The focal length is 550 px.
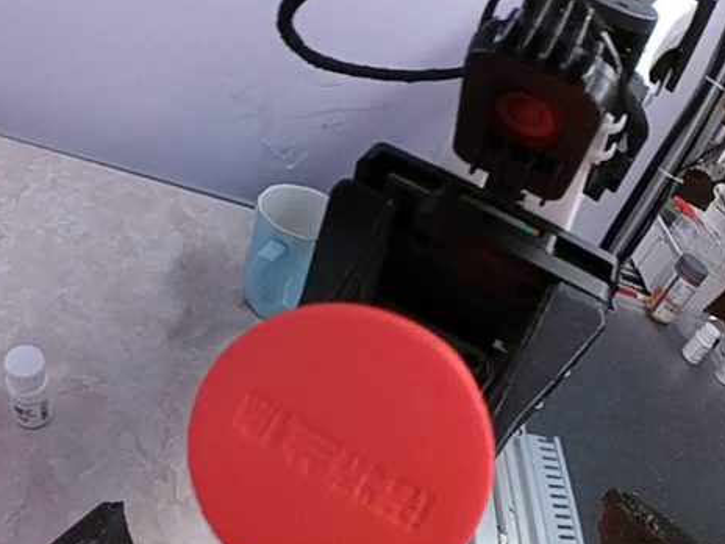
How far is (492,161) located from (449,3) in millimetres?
526

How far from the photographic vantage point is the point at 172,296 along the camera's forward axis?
1.645ft

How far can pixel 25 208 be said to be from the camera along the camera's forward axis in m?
0.516

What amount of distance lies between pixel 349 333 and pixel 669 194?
0.761m

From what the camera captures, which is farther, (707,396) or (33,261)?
(707,396)

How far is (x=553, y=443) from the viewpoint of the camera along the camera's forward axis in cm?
51.0

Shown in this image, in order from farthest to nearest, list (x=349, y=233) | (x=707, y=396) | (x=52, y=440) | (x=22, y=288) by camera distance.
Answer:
(x=707, y=396), (x=22, y=288), (x=52, y=440), (x=349, y=233)

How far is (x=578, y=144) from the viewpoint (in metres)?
0.122

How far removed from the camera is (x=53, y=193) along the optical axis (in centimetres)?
55.2

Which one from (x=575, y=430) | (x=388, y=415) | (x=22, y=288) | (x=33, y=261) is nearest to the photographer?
(x=388, y=415)

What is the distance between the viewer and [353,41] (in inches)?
24.39

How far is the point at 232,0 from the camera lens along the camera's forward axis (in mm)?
587

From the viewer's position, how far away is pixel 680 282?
74.3 cm

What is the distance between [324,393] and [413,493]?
0.021 metres

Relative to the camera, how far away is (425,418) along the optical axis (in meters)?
0.082

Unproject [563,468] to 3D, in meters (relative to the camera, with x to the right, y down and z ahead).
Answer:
(0.193, 0.189, 0.487)

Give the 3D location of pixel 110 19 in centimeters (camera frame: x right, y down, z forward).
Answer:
(-31.7, -31.5, 59.3)

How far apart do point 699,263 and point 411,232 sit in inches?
29.37

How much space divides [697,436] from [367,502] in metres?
0.685

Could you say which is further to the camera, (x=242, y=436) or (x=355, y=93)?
(x=355, y=93)

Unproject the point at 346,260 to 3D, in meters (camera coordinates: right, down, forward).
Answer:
(-0.005, -0.004, 0.170)

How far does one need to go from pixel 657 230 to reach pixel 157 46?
823mm
